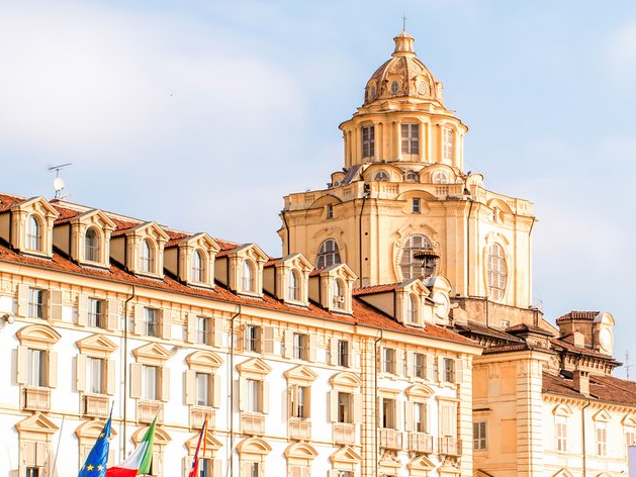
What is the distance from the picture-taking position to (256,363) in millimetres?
76696

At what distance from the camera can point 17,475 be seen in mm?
67704

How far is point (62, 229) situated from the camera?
7229 centimetres

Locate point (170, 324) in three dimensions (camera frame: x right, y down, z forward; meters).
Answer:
(-5.17, 3.05, 73.85)

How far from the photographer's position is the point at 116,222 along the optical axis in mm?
75105

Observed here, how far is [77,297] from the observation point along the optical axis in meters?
70.7

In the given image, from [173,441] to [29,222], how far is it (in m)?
9.26

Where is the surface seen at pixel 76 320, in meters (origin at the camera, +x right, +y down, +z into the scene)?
(-8.05, 2.77, 70.54)

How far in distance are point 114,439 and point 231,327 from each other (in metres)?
7.20

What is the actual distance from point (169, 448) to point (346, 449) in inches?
376

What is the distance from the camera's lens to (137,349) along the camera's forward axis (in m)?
72.2

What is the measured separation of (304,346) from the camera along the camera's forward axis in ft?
259

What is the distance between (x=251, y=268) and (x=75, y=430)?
448 inches

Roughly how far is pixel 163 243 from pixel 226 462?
8.18 metres

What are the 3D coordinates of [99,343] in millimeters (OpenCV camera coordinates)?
(-7325, 3536, 70901)

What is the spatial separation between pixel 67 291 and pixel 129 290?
7.85 feet

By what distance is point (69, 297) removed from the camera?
70.5 m

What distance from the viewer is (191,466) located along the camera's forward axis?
71.3 m
